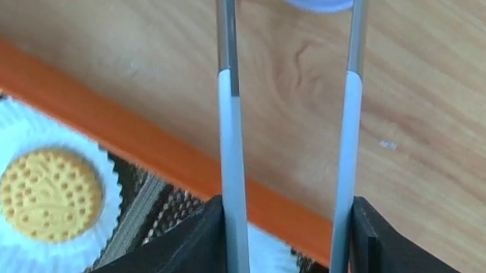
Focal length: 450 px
Q1. Quick check: width of the golden cookie at (x=51, y=192)?
[A] 52 millimetres
[B] 105 millimetres
A1. [A]

